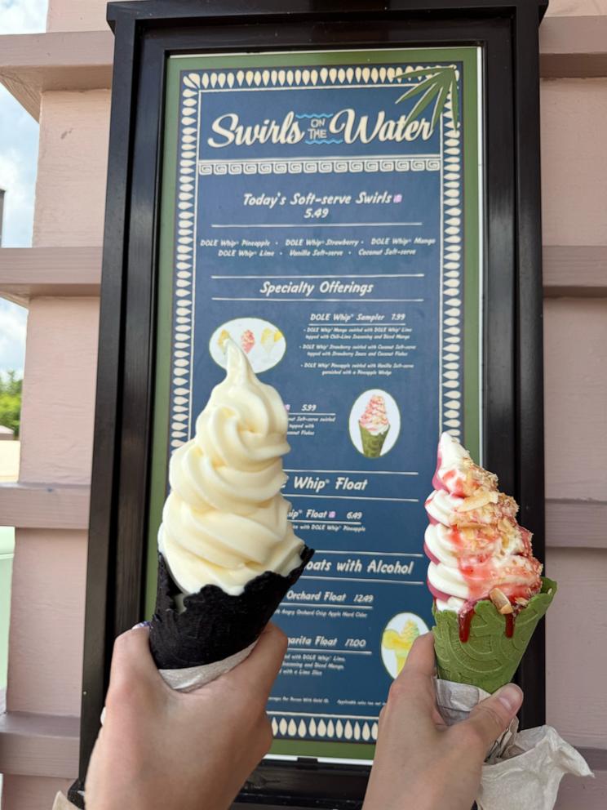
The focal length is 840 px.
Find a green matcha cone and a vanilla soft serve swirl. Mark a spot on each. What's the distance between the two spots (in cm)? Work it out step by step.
Green matcha cone: pixel (486, 641), depth ≈ 41.5 cm
Vanilla soft serve swirl: pixel (232, 490), depth ≈ 38.1 cm
Difference in the image plane ≈ 14.5 cm
Depth difference = 41.5 - 38.1 = 3.4 cm
Straight-line distance = sqrt(difference in the image plane^2 + depth difference^2) = sqrt(14.5^2 + 3.4^2) = 14.9 cm
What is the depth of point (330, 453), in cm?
53.1
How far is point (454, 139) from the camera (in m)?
0.539
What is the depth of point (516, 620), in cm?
41.2
